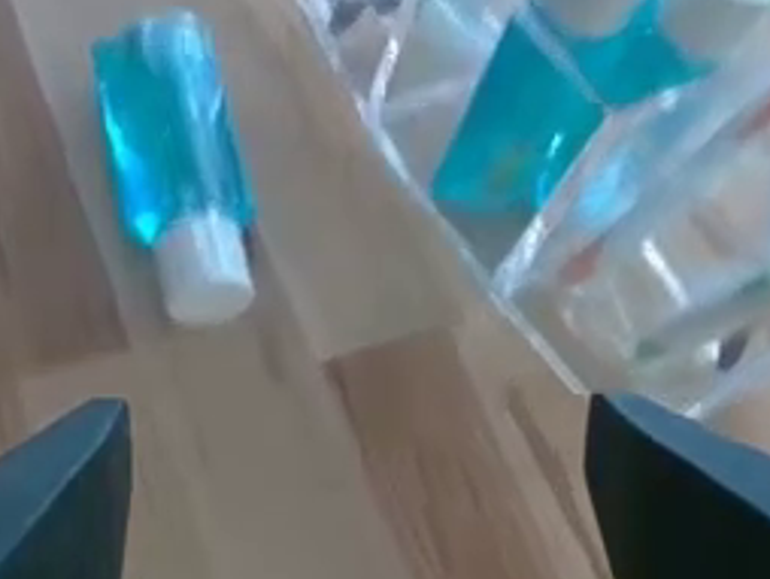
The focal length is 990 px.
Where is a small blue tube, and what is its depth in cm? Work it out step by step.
Location: (174, 168)
Edge pixels: (110, 188), (239, 156)
Span in the image = √((239 − 110)² + (188 − 156)²) = 133 px
True span ≈ 3.5 cm
Distance from the camera = focal length × true span ÷ span in the image = 990 × 3.5 ÷ 133 = 26.1 cm
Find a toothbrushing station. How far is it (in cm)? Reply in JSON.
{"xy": [719, 50], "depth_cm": 21.1}
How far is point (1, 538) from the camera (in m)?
0.07
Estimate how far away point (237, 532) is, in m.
0.23
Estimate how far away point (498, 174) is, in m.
0.26
